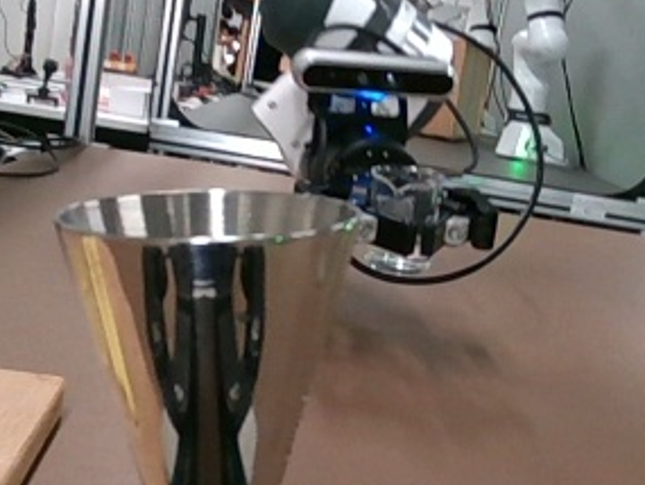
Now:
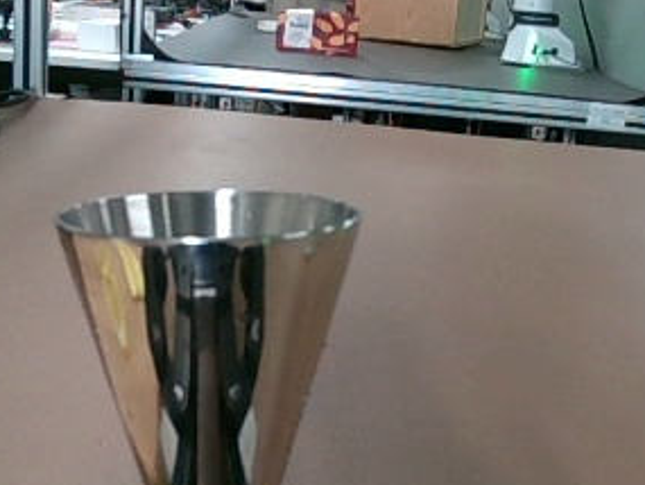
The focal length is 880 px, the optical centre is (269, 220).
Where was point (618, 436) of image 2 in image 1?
[569, 400]
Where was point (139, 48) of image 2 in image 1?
[166, 115]
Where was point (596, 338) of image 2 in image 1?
[559, 346]
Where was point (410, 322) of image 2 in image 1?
[413, 323]
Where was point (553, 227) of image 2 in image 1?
[531, 276]
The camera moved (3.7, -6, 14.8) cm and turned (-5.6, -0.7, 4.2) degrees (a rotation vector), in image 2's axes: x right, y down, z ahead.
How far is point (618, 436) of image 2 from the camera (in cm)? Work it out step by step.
Same point in image 1: (569, 400)
Lens distortion: small
With the camera's turn undone = (569, 400) rotated by (5.6, 0.7, -4.2) degrees = (586, 290)
Parallax in y = 290 - 436 = -146 px
Pixels from centre = 290 - 220 = 70 px
Depth = (focal length · move down - pixels from centre · move ahead) / parallax = (880 · (-6) - 70 · 14.8) / (-146) = (-5280 - 1036) / (-146) = -6316 / (-146) = 43.3 cm
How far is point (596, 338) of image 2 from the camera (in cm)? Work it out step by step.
Same point in image 1: (559, 346)
Lens distortion: small
With the camera's turn undone = (559, 346) rotated by (5.6, 0.7, -4.2) degrees = (574, 238)
Parallax in y = 238 - 338 = -100 px
Pixels from centre = 238 - 220 = 18 px
Depth = (focal length · move down - pixels from centre · move ahead) / parallax = (880 · (-6) - 18 · 14.8) / (-100) = (-5280 - 266.4) / (-100) = -5546.4 / (-100) = 55.5 cm
